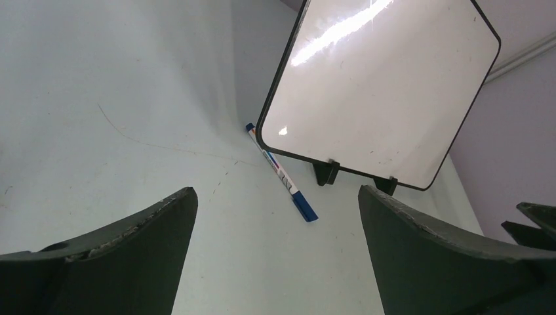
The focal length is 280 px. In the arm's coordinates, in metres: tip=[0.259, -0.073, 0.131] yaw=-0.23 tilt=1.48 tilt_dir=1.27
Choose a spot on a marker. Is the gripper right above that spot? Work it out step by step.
Marker: at (299, 201)
Where the gripper would land: (183, 248)
Gap right in the picture ≈ 0.128 m
Gap up in the picture ≈ 0.076 m
Picture right, in the arm's axes = (cos(yaw), sin(yaw)) = (cos(-0.23), sin(-0.23)) = (0.974, -0.228)
Picture up, in the arm's axes = (-sin(yaw), cos(yaw)) = (0.228, 0.974)
Move = gap right × picture right + gap up × picture up = 0.128 × (0.974, -0.228) + 0.076 × (0.228, 0.974) = (0.142, 0.045) m
New position = tip + move = (0.259, -0.073) + (0.142, 0.045) = (0.401, -0.028) m
Distance to move = √(0.142² + 0.045²) = 0.149 m
Lined up (within 0.02 m)? 0.149 ≥ 0.02, so no
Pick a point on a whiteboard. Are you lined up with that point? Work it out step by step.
Whiteboard: at (389, 60)
Where the gripper would land: (183, 248)
Gap right in the picture ≈ 0.178 m
Gap up in the picture ≈ 0.242 m
Picture right, in the arm's axes = (cos(yaw), sin(yaw)) = (cos(-0.23), sin(-0.23)) = (0.974, -0.228)
Picture up, in the arm's axes = (-sin(yaw), cos(yaw)) = (0.228, 0.974)
Move = gap right × picture right + gap up × picture up = 0.178 × (0.974, -0.228) + 0.242 × (0.228, 0.974) = (0.229, 0.195) m
New position = tip + move = (0.259, -0.073) + (0.229, 0.195) = (0.488, 0.122) m
Distance to move = √(0.229² + 0.195²) = 0.301 m
Lined up (within 0.02 m)? 0.301 ≥ 0.02, so no
